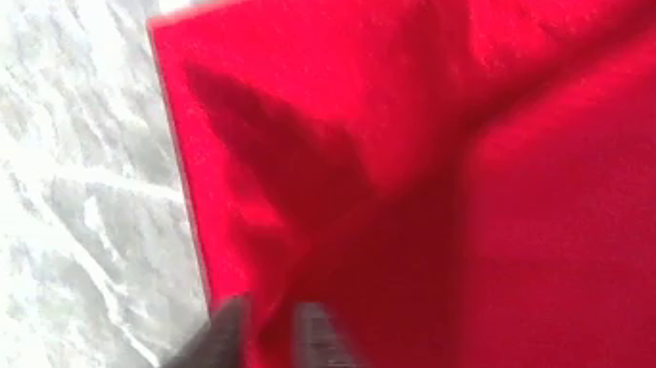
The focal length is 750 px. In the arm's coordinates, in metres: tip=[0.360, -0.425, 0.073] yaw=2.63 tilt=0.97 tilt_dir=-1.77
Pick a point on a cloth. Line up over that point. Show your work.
Cloth: at (587, 169)
Going straight down, the gripper lands at: (353, 305)
Error right in the image ≈ 0.056 m
Error up in the image ≈ 0.034 m
Image right, in the arm's axes = (cos(yaw), sin(yaw)) = (cos(2.63), sin(2.63)) = (-0.872, 0.490)
Image up, in the arm's axes = (-sin(yaw), cos(yaw)) = (-0.490, -0.872)
Move = error right · image right + error up · image up = 0.056 · (-0.872, 0.490) + 0.034 · (-0.490, -0.872) = (-0.065, -0.002) m
Goal = tip + move = (0.360, -0.425) + (-0.065, -0.002) = (0.295, -0.427) m
Length of the move = √((-0.065)² + (-0.002)²) = 0.065 m
Lined up to begin with (within 0.02 m)? 0.065 ≥ 0.02, so no
